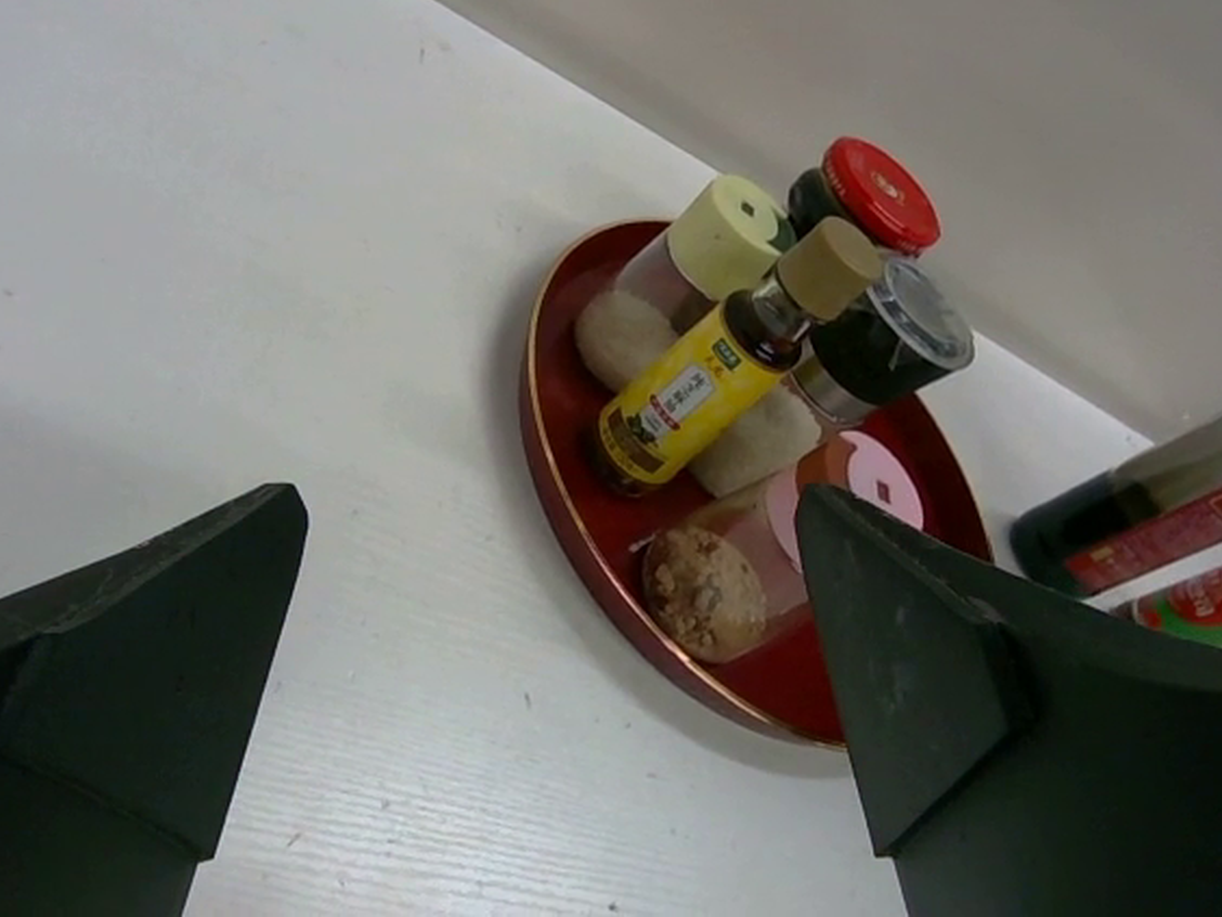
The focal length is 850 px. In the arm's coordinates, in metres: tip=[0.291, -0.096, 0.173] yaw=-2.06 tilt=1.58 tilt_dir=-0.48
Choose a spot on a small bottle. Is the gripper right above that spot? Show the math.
Small bottle: at (735, 354)
Going straight down, the gripper lands at: (276, 756)
Offset right in the picture ≈ 0.109 m
Offset up in the picture ≈ 0.135 m
Picture right, in the arm's axes = (cos(yaw), sin(yaw)) = (cos(-2.06), sin(-2.06)) = (-0.470, -0.883)
Picture up, in the arm's axes = (-sin(yaw), cos(yaw)) = (0.883, -0.470)
Move = offset right * picture right + offset up * picture up = 0.109 * (-0.470, -0.883) + 0.135 * (0.883, -0.470) = (0.068, -0.160) m
Goal = tip + move = (0.291, -0.096) + (0.068, -0.160) = (0.359, -0.256) m
Length of the move = sqrt(0.068^2 + (-0.160)^2) = 0.174 m
Lined up (within 0.02 m)? 0.174 >= 0.02, so no
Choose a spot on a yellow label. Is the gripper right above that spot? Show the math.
Yellow label: at (683, 402)
Going straight down, the gripper lands at: (276, 756)
Offset right in the picture ≈ 0.109 m
Offset up in the picture ≈ 0.135 m
Picture right, in the arm's axes = (cos(yaw), sin(yaw)) = (cos(-2.06), sin(-2.06)) = (-0.470, -0.883)
Picture up, in the arm's axes = (-sin(yaw), cos(yaw)) = (0.883, -0.470)
Move = offset right * picture right + offset up * picture up = 0.109 * (-0.470, -0.883) + 0.135 * (0.883, -0.470) = (0.068, -0.160) m
Goal = tip + move = (0.291, -0.096) + (0.068, -0.160) = (0.359, -0.256) m
Length of the move = sqrt(0.068^2 + (-0.160)^2) = 0.174 m
Lined up (within 0.02 m)? 0.174 >= 0.02, so no
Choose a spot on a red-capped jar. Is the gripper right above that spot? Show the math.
Red-capped jar: at (861, 185)
Going straight down, the gripper lands at: (276, 756)
Offset right in the picture ≈ 0.160 m
Offset up in the picture ≈ 0.229 m
Picture right, in the arm's axes = (cos(yaw), sin(yaw)) = (cos(-2.06), sin(-2.06)) = (-0.470, -0.883)
Picture up, in the arm's axes = (-sin(yaw), cos(yaw)) = (0.883, -0.470)
Move = offset right * picture right + offset up * picture up = 0.160 * (-0.470, -0.883) + 0.229 * (0.883, -0.470) = (0.127, -0.249) m
Goal = tip + move = (0.291, -0.096) + (0.127, -0.249) = (0.418, -0.345) m
Length of the move = sqrt(0.127^2 + (-0.249)^2) = 0.280 m
Lined up (within 0.02 m)? 0.280 >= 0.02, so no
